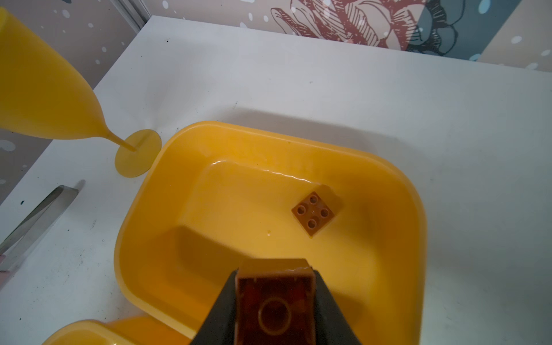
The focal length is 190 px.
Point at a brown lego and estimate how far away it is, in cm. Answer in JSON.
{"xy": [313, 213], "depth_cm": 19.5}
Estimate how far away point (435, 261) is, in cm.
18.4
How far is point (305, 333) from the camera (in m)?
0.072
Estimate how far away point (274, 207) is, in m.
0.224
